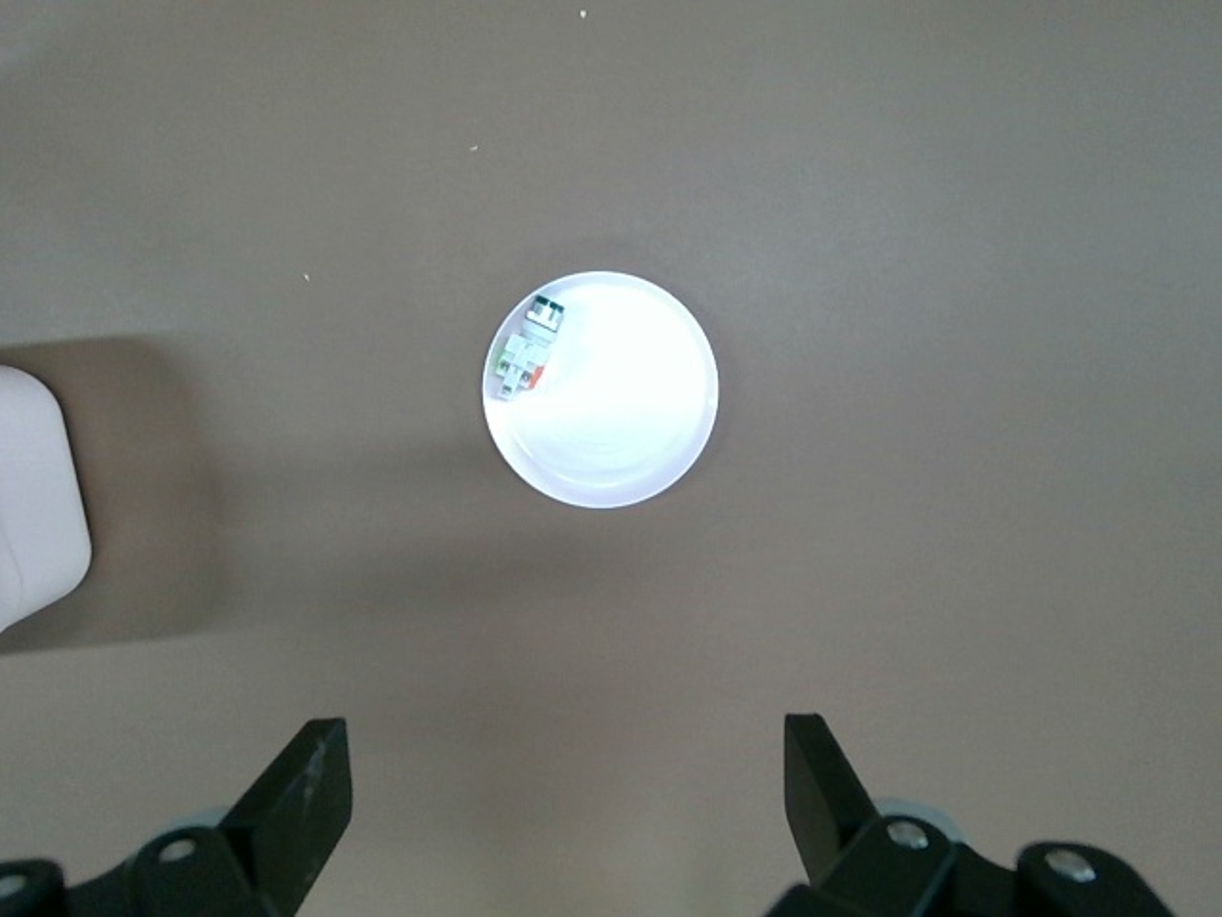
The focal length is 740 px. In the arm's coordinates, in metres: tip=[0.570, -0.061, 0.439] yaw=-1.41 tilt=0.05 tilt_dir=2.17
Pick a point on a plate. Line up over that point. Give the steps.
Plate: at (613, 425)
Spot straight below the gripper: (621, 461)
Gap right in the image ≈ -0.005 m
Gap up in the image ≈ 0.029 m
Image right, in the arm's axes = (cos(yaw), sin(yaw)) = (cos(-1.41), sin(-1.41)) = (0.160, -0.987)
Image up, in the arm's axes = (-sin(yaw), cos(yaw)) = (0.987, 0.160)
Move = gap right · image right + gap up · image up = -0.005 · (0.160, -0.987) + 0.029 · (0.987, 0.160) = (0.028, 0.010) m
Target = tip + move = (0.570, -0.061) + (0.028, 0.010) = (0.598, -0.051) m
Length of the move = √(0.028² + 0.010²) = 0.030 m
Lined up before moving (within 0.02 m)? 0.030 ≥ 0.02, so no
